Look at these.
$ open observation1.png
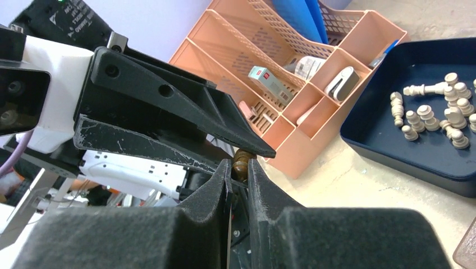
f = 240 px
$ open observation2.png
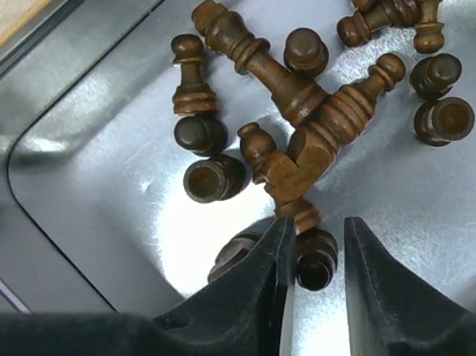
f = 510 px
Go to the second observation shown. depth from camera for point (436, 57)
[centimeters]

Point (436, 57) lies at roughly 15.2 cm from the camera.

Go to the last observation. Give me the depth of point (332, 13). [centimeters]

From the lens, point (332, 13) is about 18.0 cm away.

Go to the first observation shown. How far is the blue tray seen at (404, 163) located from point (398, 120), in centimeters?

Straight-line distance, the blue tray seen at (404, 163) to point (398, 120): 9.8 cm.

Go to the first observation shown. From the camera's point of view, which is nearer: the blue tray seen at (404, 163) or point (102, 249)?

For the blue tray seen at (404, 163) versus point (102, 249), closer to the camera is point (102, 249).

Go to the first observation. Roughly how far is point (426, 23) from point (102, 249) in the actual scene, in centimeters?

Point (102, 249) lies at a distance from point (426, 23) of about 58.0 cm.

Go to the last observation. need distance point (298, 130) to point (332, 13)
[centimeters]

Measured in 3D, the distance from point (298, 130) to point (332, 13) is 4.9 cm.

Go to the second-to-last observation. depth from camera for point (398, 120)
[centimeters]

The distance from the camera to point (398, 120) is 37.1 cm.

